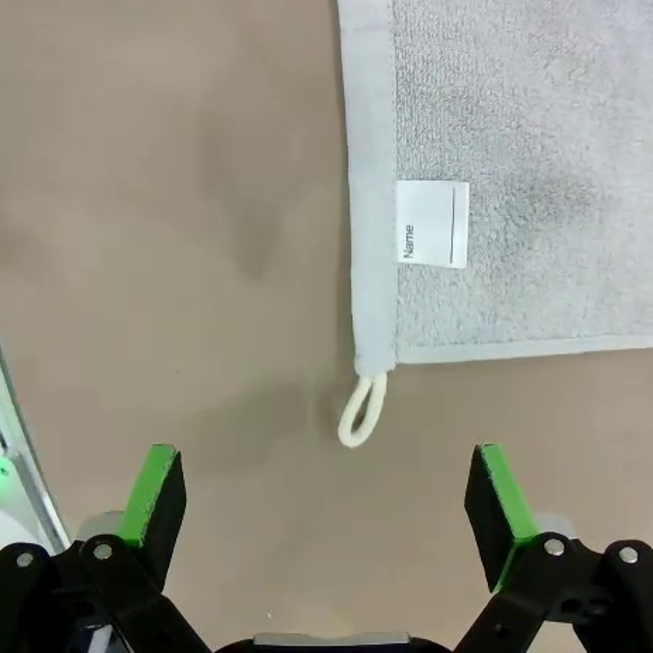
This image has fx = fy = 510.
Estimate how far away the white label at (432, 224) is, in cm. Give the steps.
Physical size: about 3.1 cm
Edges: (432, 181), (432, 264)
Apparent size = 264 - 181 = 83 px
Distance = focal length * physical size / apparent size = 510 * 3.1 / 83 = 19.0 cm
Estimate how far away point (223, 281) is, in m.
0.19
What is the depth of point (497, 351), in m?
0.20
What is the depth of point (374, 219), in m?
0.18
